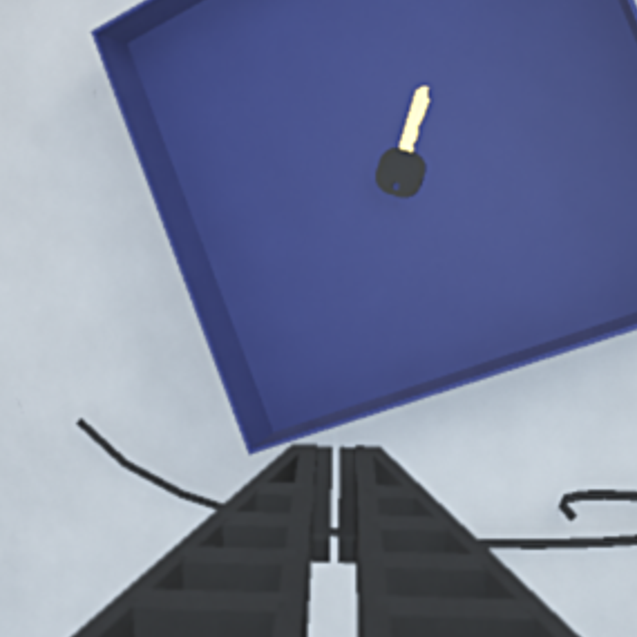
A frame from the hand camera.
So which is further, point (211, 184) or the tray seen at (504, 139)? Use a full sentence.
Answer:
Between point (211, 184) and the tray seen at (504, 139), the object deeper in the scene is point (211, 184).
Given 20 centimetres, is the key seen at (403, 157) nearer the camera than that? Reply YES or NO.
Answer:
NO.
Which has the lower depth value, point (615, 242) or point (224, 463)? Use a full sentence.
Answer:
When point (615, 242) and point (224, 463) are compared by distance to the camera, the closer is point (615, 242).
In this image, is point (81, 479) over 40 centimetres away from the camera? Reply YES or NO.
Answer:
YES.
Between the tray seen at (504, 139) and the key seen at (403, 157), what's the distance? No need to be exact. Use a full sentence.
Answer:
From the tray seen at (504, 139) to the key seen at (403, 157) it is 5 centimetres.
Say the depth of point (622, 242). No need to be exact. Tell me briefly.
Answer:
From the lens, point (622, 242) is about 36 centimetres away.
How far from the camera would you say point (593, 410) is? No need to be exact. Tell me briefly.
Answer:
The photo places point (593, 410) at a depth of 38 centimetres.
What's the camera depth reading for point (23, 550)? No need to be exact. Tell me briefly.
Answer:
In camera coordinates, point (23, 550) has a depth of 51 centimetres.
